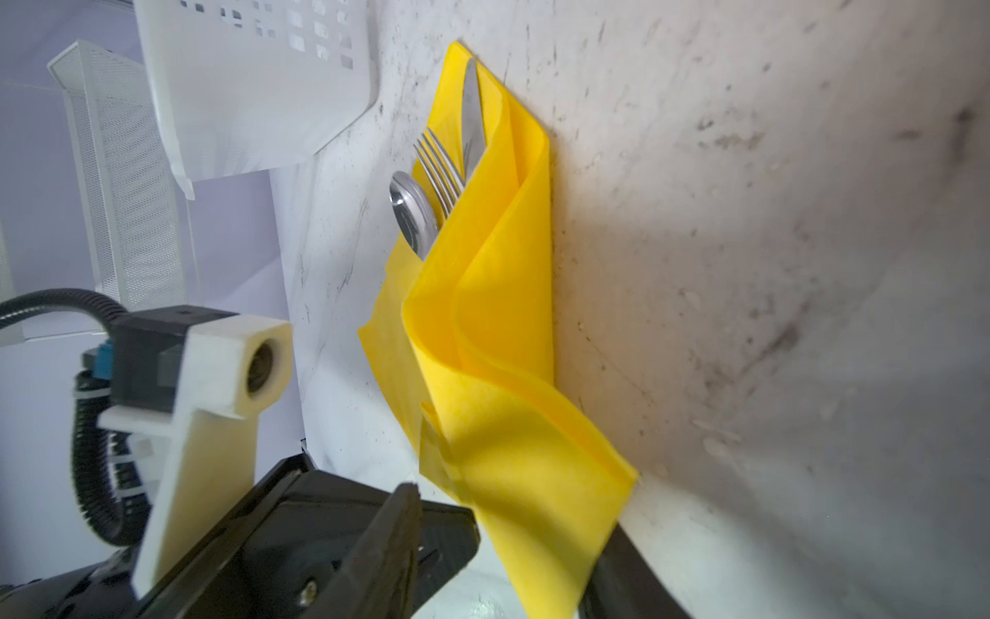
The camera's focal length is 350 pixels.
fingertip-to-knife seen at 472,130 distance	12.8cm.
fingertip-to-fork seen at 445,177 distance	12.3cm.
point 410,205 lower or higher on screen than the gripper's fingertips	Higher.
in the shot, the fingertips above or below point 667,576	Above.
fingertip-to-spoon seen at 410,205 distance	12.7cm.
